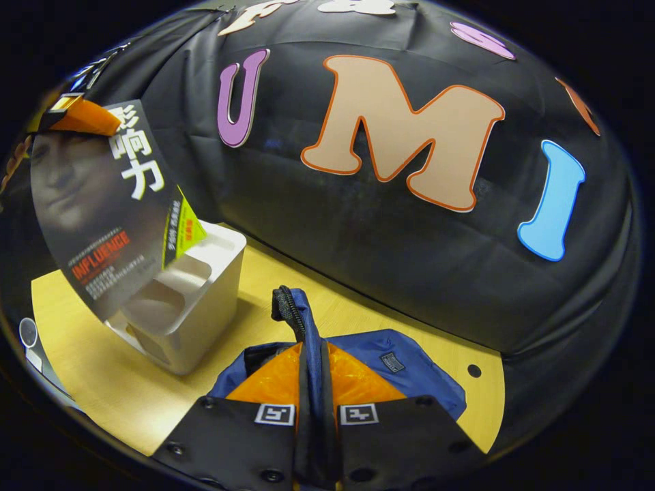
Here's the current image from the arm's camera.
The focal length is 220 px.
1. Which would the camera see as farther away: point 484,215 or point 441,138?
Checking point 484,215 against point 441,138, the farther from the camera turns out to be point 484,215.
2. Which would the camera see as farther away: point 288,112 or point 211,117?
Checking point 288,112 against point 211,117, the farther from the camera turns out to be point 211,117.
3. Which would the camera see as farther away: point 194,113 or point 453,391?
Checking point 194,113 against point 453,391, the farther from the camera turns out to be point 194,113.
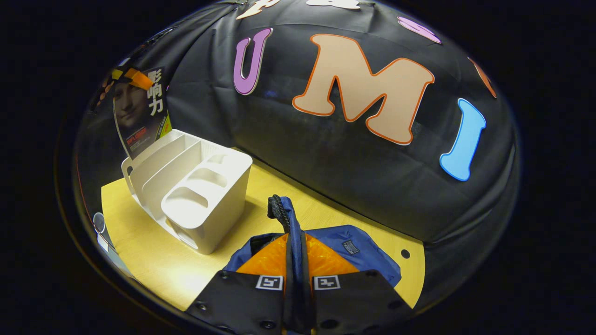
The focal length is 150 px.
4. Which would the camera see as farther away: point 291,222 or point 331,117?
Checking point 291,222 against point 331,117, the farther from the camera turns out to be point 331,117.
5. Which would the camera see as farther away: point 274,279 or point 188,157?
Checking point 274,279 against point 188,157, the farther from the camera turns out to be point 188,157.
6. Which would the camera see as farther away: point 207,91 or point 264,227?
Checking point 207,91 against point 264,227, the farther from the camera turns out to be point 207,91.
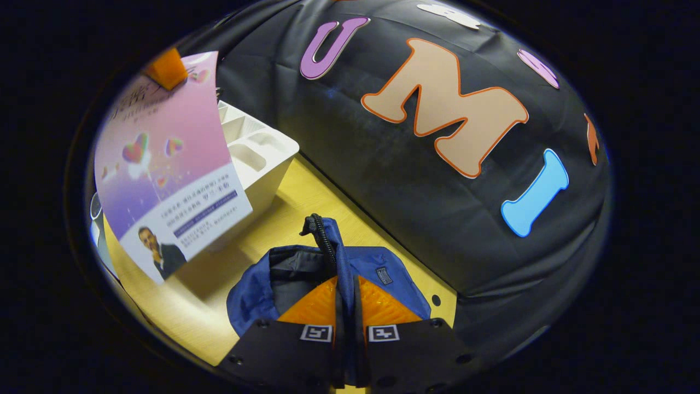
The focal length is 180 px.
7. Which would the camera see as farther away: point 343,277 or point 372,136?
Checking point 343,277 against point 372,136, the farther from the camera turns out to be point 372,136.
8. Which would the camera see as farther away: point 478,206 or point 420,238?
Checking point 478,206 against point 420,238, the farther from the camera turns out to be point 420,238.
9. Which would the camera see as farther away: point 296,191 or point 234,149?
Checking point 296,191 against point 234,149, the farther from the camera turns out to be point 296,191.
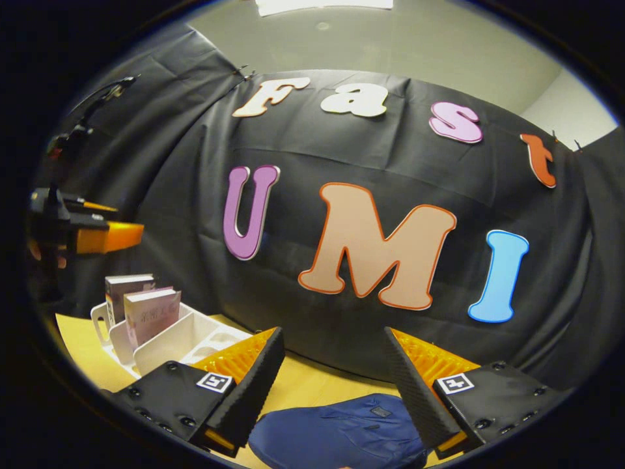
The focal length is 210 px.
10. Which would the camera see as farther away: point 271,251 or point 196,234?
Checking point 271,251 against point 196,234, the farther from the camera turns out to be point 196,234.
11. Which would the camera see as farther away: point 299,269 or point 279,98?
Checking point 299,269 against point 279,98, the farther from the camera turns out to be point 279,98.
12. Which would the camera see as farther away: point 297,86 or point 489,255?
Checking point 297,86 against point 489,255, the farther from the camera turns out to be point 297,86.
